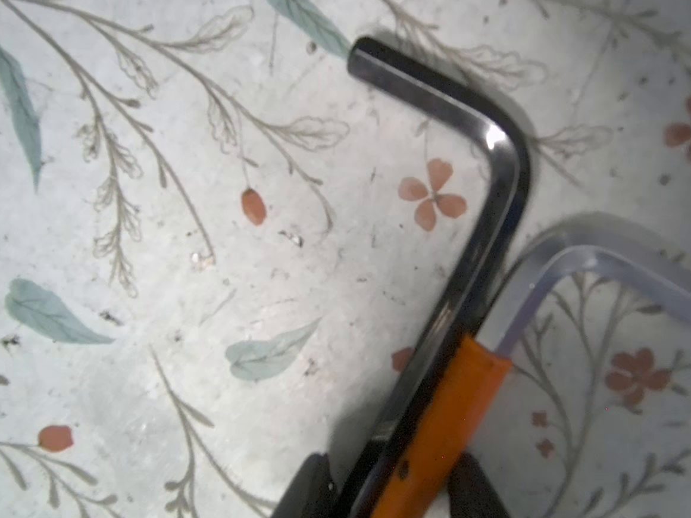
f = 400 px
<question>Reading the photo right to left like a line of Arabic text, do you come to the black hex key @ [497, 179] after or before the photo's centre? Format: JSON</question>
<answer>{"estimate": "before"}</answer>
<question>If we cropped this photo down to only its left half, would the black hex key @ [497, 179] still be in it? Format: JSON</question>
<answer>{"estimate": "no"}</answer>
